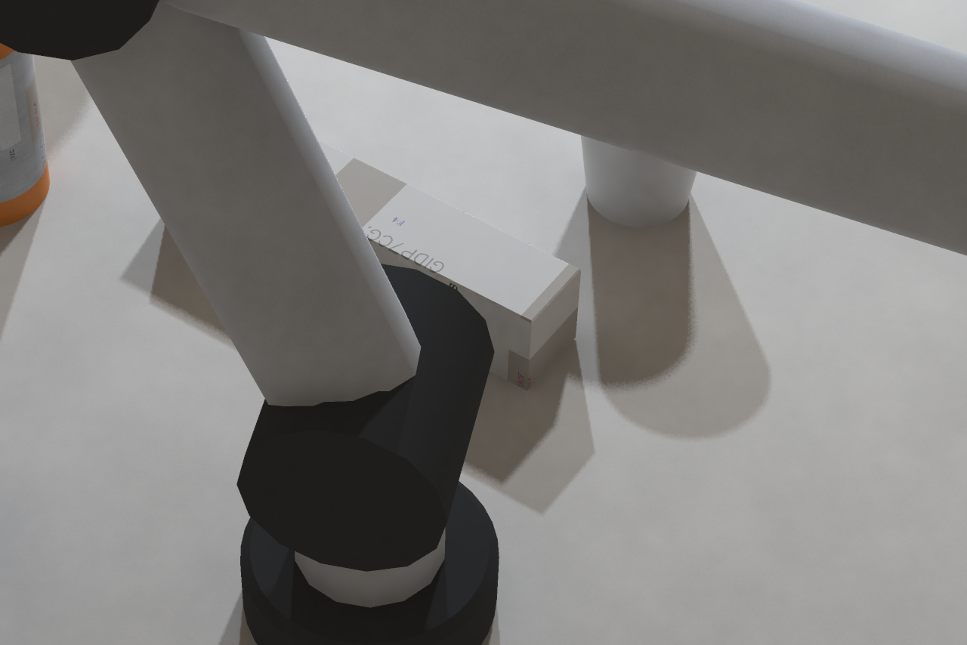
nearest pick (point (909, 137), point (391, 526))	point (909, 137)
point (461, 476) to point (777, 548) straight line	5.4 in
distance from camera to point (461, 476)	42.2 in
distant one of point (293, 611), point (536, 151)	point (536, 151)
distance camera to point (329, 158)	44.8 in
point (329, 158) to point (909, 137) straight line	16.5 in
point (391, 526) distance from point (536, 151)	13.2 in
